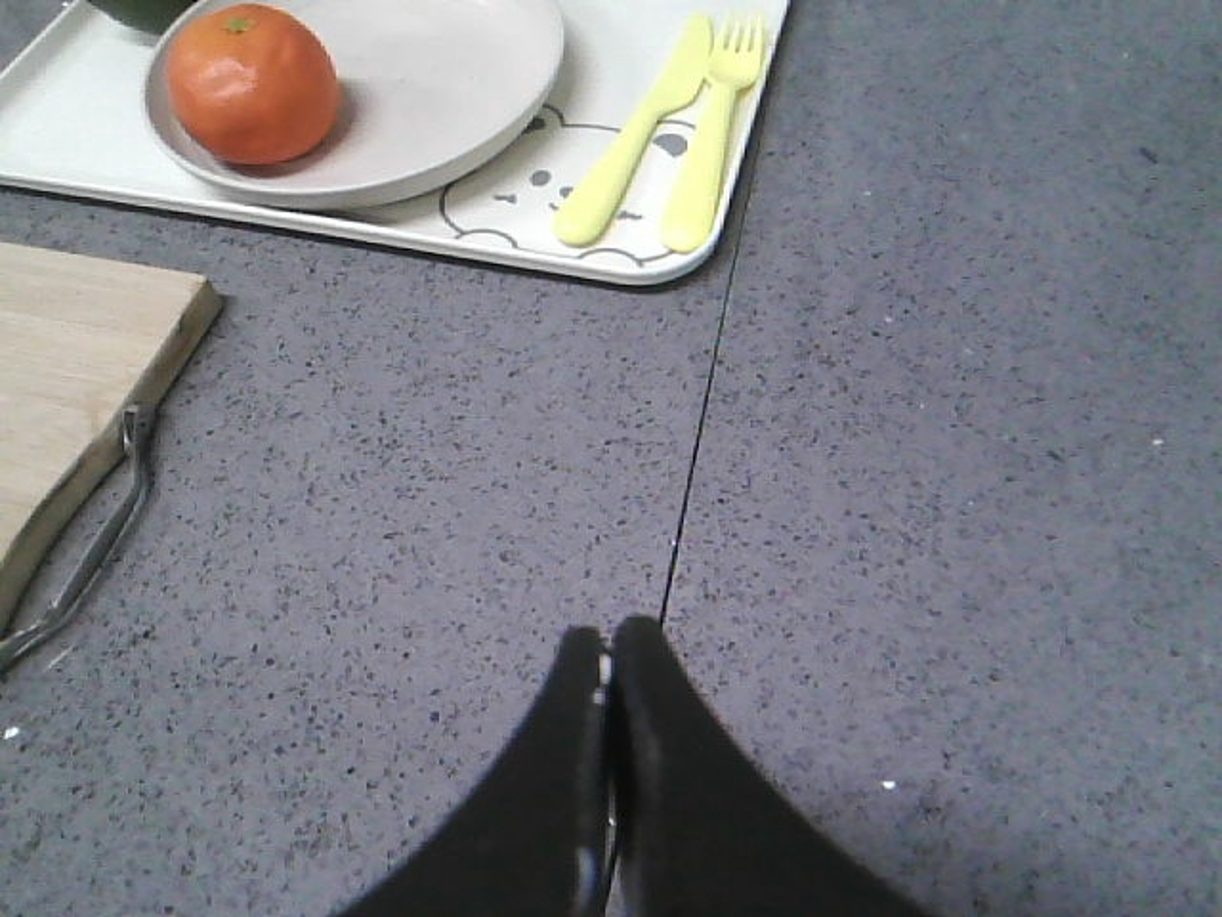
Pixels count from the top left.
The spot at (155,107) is 3cm above the countertop.
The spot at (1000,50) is 0cm above the countertop.
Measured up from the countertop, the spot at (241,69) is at 6cm.
